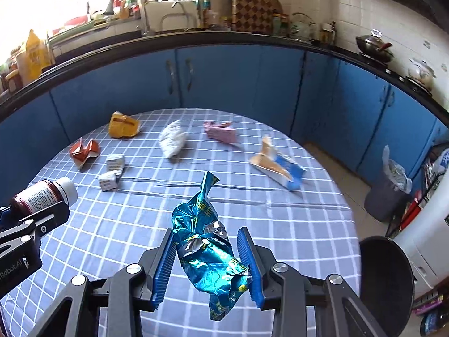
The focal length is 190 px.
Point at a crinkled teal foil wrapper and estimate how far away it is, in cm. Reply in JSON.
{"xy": [209, 263], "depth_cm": 9.1}
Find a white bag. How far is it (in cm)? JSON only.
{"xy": [171, 138], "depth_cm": 30.0}
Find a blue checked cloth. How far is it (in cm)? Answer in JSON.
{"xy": [307, 227], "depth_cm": 20.6}
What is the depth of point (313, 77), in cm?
89.3
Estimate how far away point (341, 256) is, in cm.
17.3
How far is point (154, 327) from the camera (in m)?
0.136
